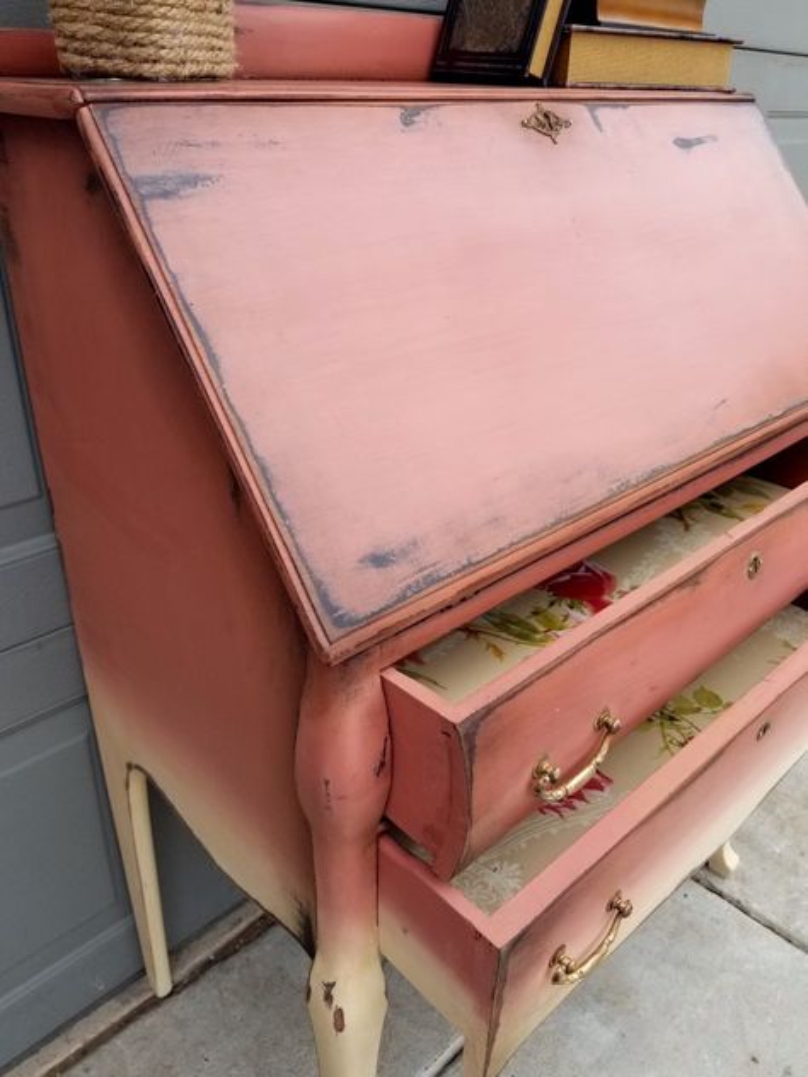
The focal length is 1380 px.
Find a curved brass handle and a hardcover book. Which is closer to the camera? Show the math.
Curved brass handle: pixel (583, 776), depth ≈ 119.8 cm
Hardcover book: pixel (641, 58), depth ≈ 154.4 cm
Comparison: 119.8 < 154.4
Closer: curved brass handle
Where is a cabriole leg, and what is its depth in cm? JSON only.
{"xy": [345, 859], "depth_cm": 119.6}
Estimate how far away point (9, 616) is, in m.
1.478
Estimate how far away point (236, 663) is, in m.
1.219
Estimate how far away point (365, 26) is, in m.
1.474
